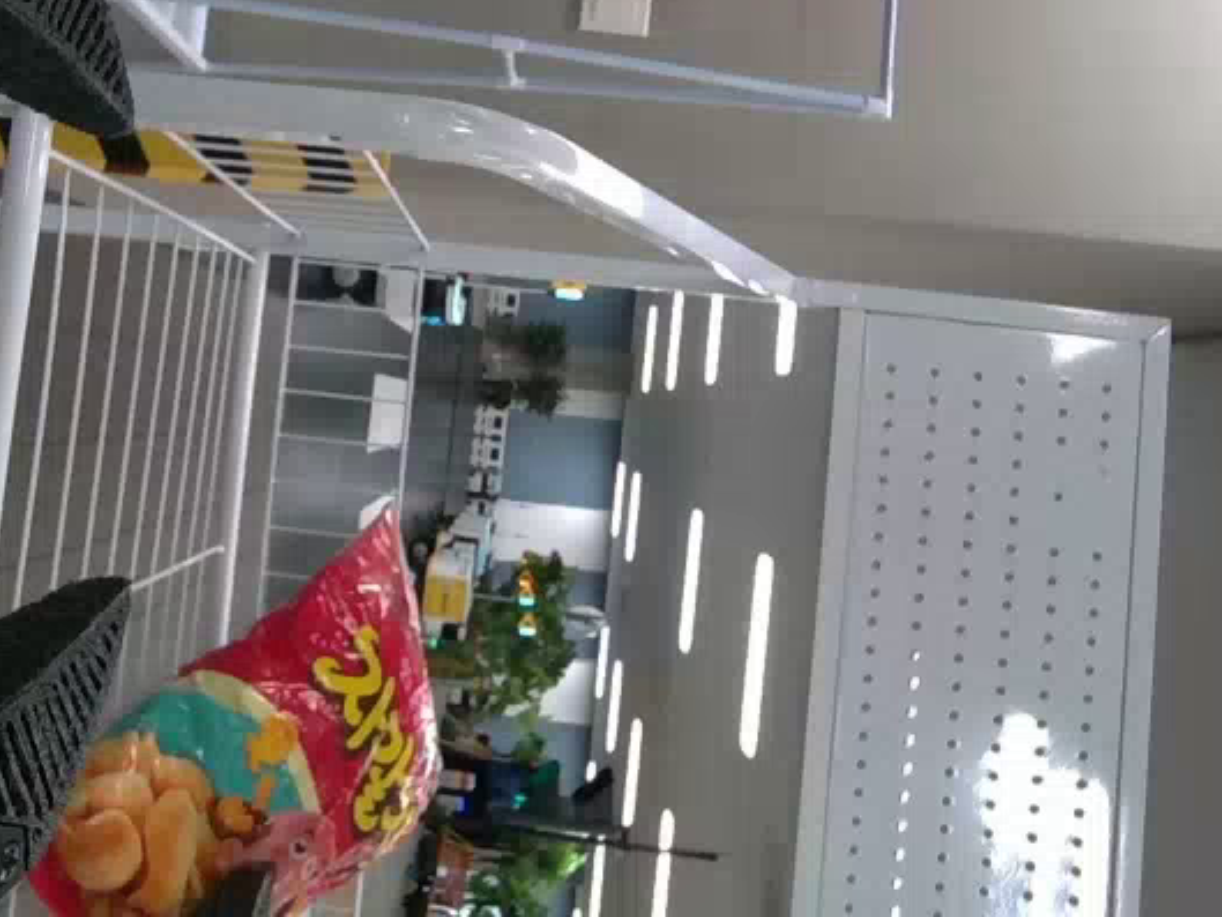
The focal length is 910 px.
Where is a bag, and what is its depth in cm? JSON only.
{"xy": [331, 701], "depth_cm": 41.0}
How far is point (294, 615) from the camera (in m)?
0.42
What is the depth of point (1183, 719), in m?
2.08
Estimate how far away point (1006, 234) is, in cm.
151.9
